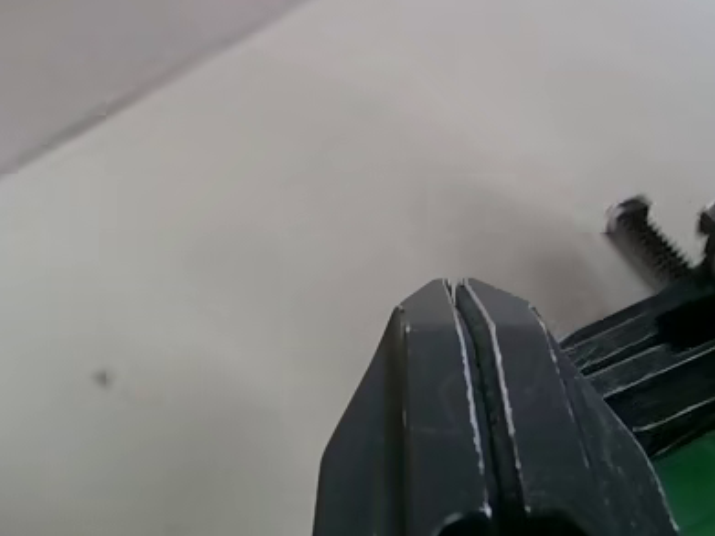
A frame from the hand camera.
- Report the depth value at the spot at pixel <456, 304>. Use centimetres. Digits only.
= 8.4
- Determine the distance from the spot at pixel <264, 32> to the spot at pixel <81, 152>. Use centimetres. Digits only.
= 10.1
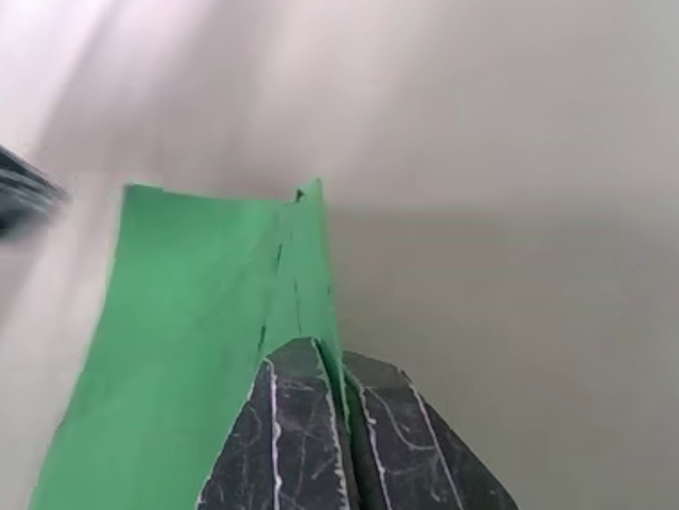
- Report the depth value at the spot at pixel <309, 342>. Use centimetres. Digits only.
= 9.1
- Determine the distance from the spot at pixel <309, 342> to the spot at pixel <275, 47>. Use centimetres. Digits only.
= 15.5
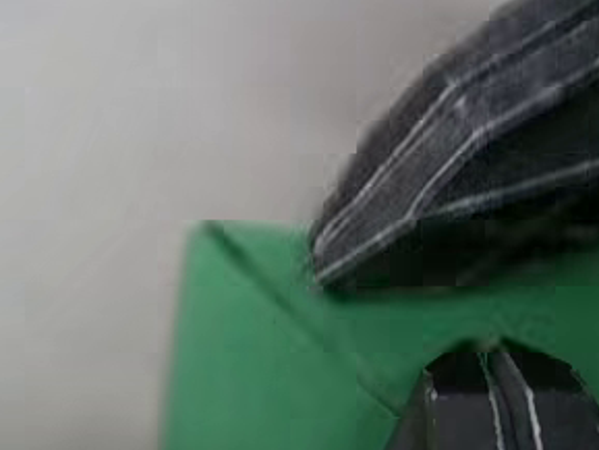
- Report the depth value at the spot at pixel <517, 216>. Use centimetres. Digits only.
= 9.4
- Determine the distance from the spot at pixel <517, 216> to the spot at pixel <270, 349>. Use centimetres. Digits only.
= 3.7
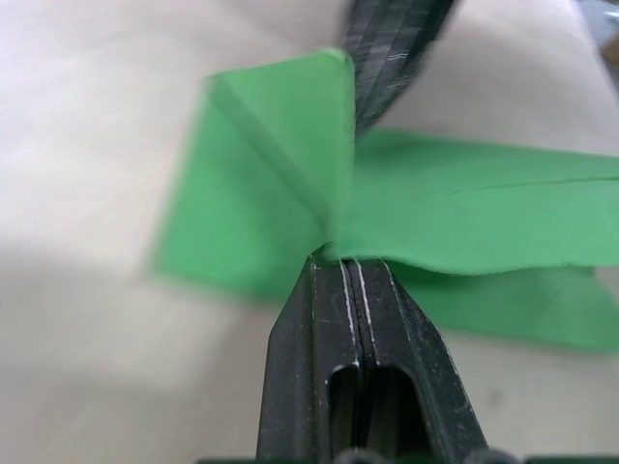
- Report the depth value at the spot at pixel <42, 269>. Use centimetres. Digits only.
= 9.5
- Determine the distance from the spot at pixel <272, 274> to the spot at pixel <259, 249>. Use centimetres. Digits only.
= 0.8
